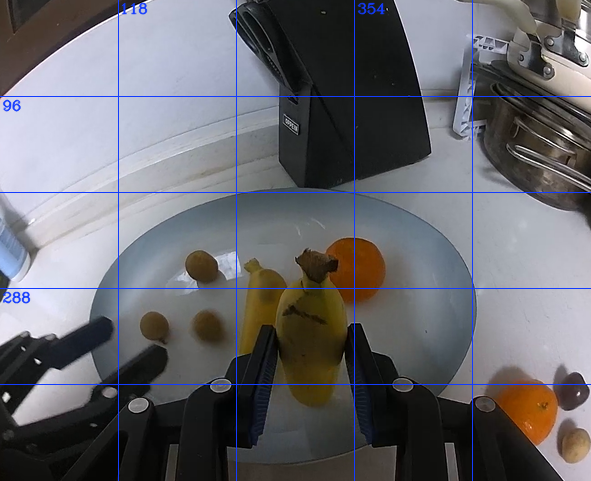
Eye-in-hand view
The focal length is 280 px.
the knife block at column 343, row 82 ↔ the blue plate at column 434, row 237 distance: 5.9 inches
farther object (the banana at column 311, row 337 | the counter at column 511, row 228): The counter
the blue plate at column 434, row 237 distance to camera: 8.0 inches
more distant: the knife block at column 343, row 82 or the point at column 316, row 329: The knife block at column 343, row 82
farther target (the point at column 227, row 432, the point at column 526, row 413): The point at column 526, row 413
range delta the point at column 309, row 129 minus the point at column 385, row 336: 2.5 inches
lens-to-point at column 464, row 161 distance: 12.3 inches
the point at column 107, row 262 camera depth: 10.8 inches
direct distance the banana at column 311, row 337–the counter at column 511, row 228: 10.1 inches
